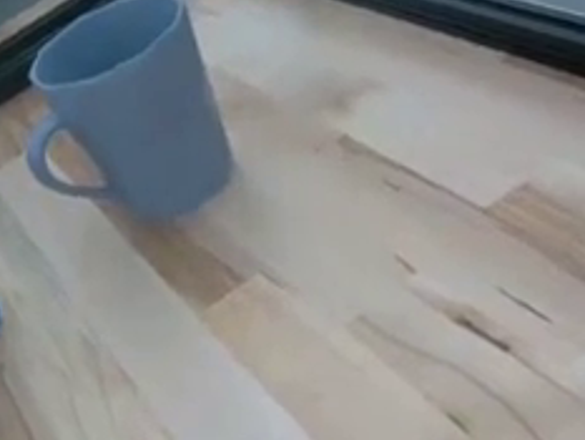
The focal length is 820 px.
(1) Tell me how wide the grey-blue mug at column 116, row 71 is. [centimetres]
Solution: 10.0 centimetres
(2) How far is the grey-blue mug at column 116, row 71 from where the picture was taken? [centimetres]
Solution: 39.4 centimetres
